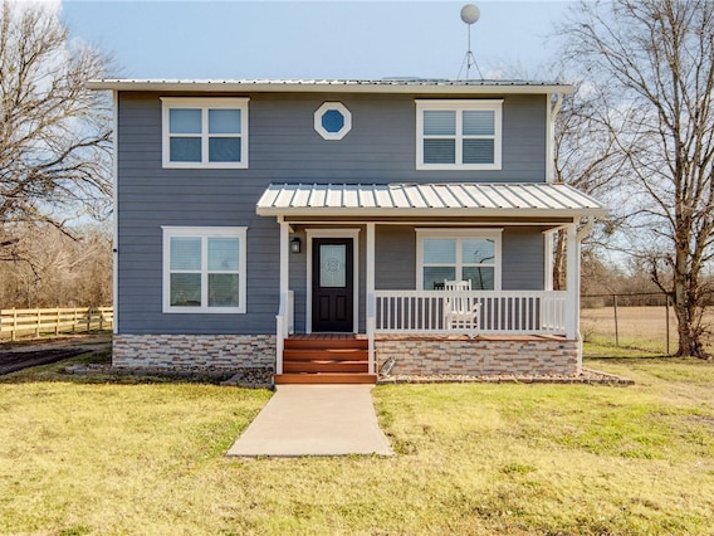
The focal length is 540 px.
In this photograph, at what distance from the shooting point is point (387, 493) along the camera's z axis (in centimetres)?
432

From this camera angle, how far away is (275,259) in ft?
36.5

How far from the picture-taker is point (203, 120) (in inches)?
440

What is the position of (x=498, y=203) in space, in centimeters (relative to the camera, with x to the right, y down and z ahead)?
(259, -119, 990)

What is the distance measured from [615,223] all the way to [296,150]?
9.95 meters

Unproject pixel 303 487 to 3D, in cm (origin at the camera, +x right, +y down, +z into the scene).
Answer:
(-45, 182, 447)

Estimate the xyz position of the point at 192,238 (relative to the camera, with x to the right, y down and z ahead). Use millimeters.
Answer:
(-3417, -617, 11148)

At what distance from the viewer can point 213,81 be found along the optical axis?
35.8ft

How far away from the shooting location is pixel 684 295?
14123 mm

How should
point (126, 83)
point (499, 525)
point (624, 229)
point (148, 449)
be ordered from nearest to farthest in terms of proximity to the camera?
point (499, 525)
point (148, 449)
point (126, 83)
point (624, 229)

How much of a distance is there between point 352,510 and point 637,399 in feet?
19.4

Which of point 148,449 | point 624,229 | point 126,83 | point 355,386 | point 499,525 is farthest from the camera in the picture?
point 624,229

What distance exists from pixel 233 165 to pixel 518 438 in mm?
7903

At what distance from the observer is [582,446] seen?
18.5 feet

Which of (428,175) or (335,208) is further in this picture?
(428,175)

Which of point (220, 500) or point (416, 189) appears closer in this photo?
point (220, 500)

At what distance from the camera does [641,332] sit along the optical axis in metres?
19.4

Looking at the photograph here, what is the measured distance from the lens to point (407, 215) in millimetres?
9725

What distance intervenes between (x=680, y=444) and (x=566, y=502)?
2.43 meters

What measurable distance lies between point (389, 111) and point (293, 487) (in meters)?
8.69

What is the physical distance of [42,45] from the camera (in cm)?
1870

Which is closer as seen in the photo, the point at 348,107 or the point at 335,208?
the point at 335,208

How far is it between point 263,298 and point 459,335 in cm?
403
